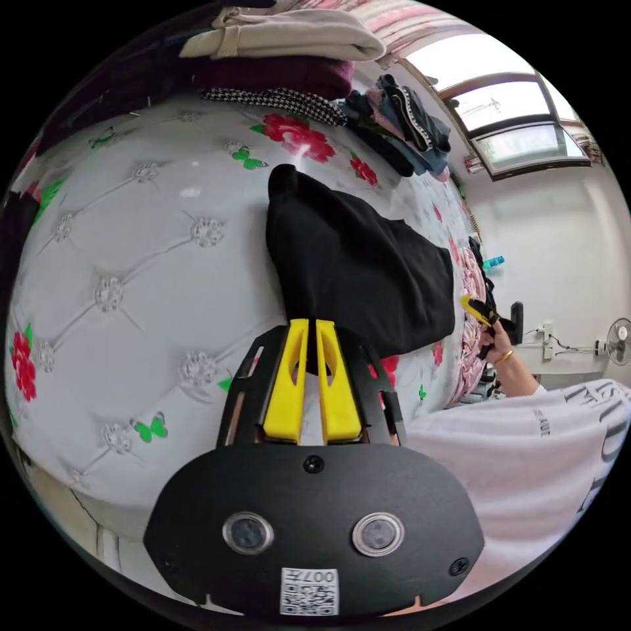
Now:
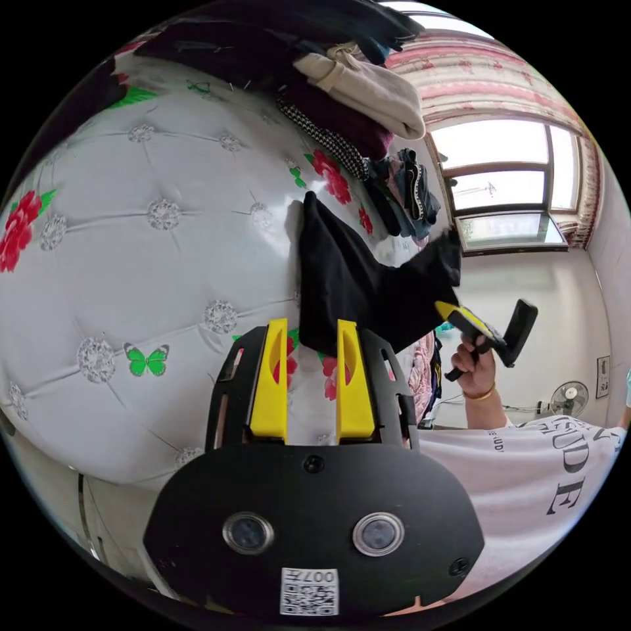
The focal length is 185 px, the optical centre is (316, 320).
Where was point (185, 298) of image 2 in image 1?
[158, 366]
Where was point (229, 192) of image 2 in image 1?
[161, 229]
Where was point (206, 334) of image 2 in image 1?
[190, 391]
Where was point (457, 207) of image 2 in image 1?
[469, 128]
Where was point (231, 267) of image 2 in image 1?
[190, 313]
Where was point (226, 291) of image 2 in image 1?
[194, 341]
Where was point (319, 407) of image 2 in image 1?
hidden
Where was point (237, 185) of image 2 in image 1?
[168, 214]
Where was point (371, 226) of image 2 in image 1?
[374, 174]
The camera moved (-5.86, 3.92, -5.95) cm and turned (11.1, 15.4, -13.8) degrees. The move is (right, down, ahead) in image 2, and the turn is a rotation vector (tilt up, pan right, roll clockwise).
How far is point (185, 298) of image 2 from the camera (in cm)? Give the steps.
Same point in image 1: (158, 366)
Lens distortion: too large to triangulate
Estimated depth ≈ 13.2 cm
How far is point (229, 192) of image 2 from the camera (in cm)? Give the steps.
Same point in image 1: (161, 229)
Lens distortion: too large to triangulate
Estimated depth ≈ 16.1 cm
